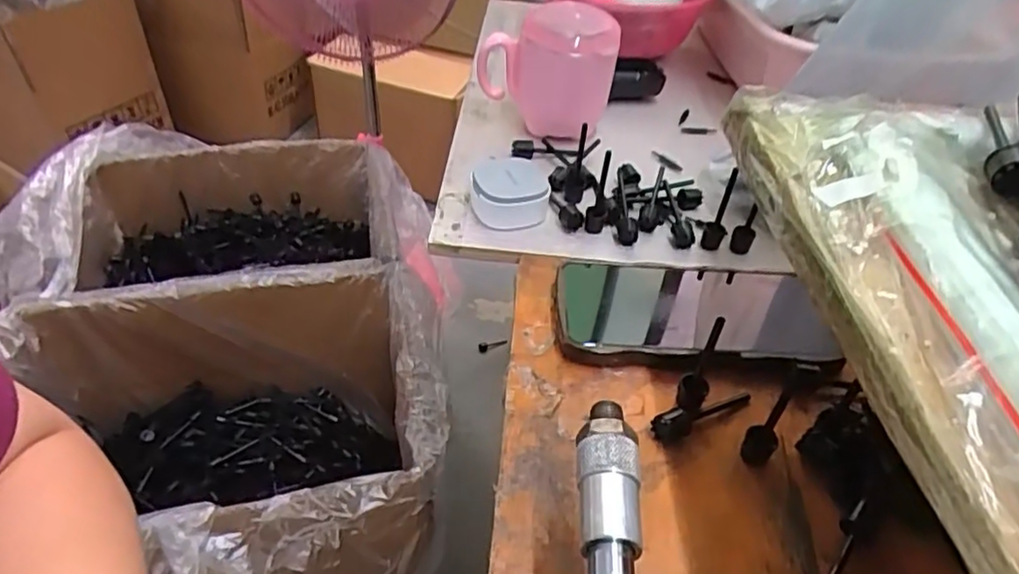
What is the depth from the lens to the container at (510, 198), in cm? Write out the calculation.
Edge pixels: (469, 191), (551, 191)
True size across the view ≈ 6.0 cm
Size in pixels = 551 - 469 = 82 px
Focal length ≈ 650 px
Depth = focal length · true size / size in pixels = 650 · 6.0 / 82 = 47.6 cm
